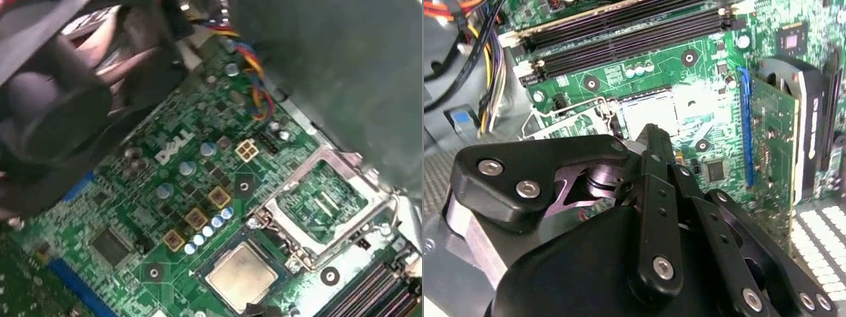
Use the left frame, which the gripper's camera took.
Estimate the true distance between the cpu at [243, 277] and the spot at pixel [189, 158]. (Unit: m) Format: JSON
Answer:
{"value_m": 0.08}
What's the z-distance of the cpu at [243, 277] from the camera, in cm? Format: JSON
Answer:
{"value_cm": 21}
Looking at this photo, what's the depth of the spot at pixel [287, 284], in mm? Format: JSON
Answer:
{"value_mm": 215}
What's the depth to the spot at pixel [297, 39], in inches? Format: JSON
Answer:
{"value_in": 6}
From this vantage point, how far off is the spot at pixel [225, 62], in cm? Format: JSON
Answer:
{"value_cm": 22}
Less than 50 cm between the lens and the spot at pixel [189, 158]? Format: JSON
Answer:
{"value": true}
